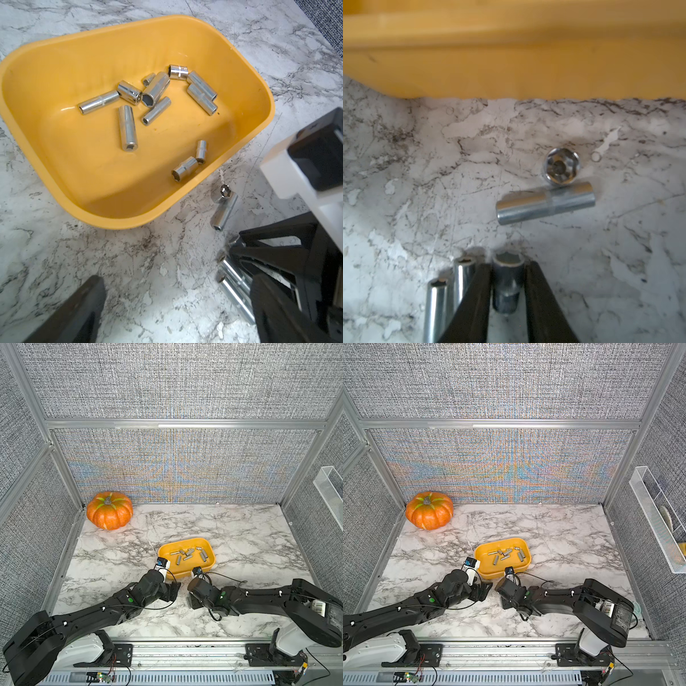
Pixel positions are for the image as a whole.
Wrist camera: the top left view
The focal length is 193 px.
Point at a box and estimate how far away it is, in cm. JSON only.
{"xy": [83, 154], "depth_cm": 18.8}
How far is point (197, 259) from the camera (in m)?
0.186
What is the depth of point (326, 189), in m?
0.099
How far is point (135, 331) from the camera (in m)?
0.151
